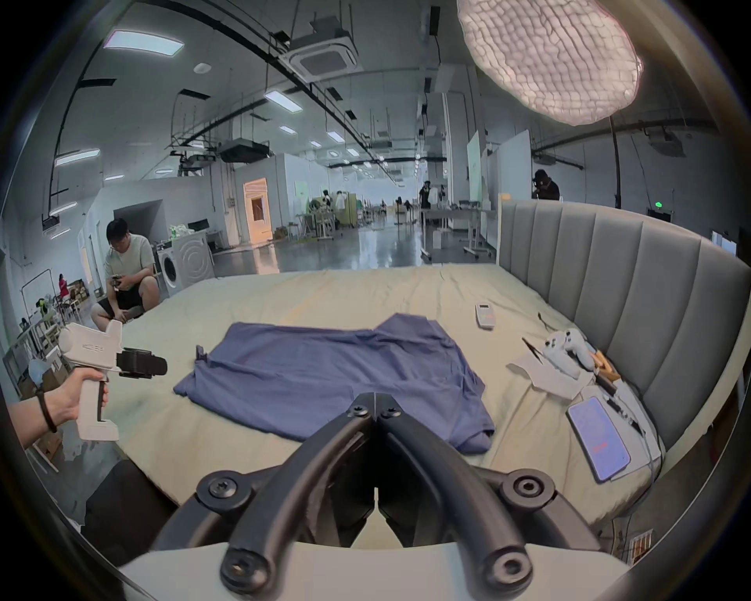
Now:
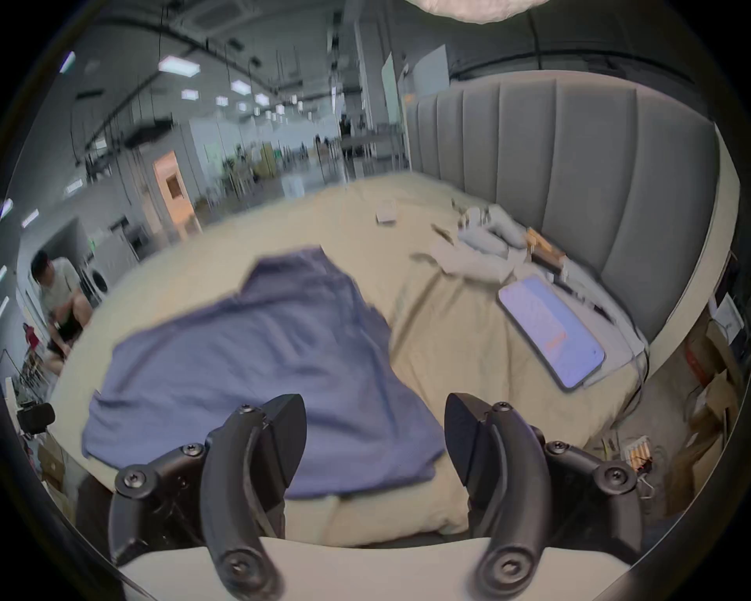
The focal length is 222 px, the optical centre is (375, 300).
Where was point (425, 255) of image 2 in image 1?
[520, 369]
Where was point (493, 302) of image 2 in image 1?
[564, 415]
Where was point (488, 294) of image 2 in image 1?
[561, 408]
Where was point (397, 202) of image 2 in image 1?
[492, 305]
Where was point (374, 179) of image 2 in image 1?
[465, 268]
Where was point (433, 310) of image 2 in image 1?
[524, 417]
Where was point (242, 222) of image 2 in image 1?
[340, 280]
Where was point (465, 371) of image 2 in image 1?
[540, 464]
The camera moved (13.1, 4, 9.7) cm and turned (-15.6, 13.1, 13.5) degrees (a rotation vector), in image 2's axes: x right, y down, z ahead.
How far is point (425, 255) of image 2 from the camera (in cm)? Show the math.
In image 1: (520, 369)
Lens distortion: too large to triangulate
Estimated depth ≈ 36.9 cm
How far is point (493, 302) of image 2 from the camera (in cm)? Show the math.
In image 1: (564, 415)
Lens distortion: too large to triangulate
Estimated depth ≈ 27.0 cm
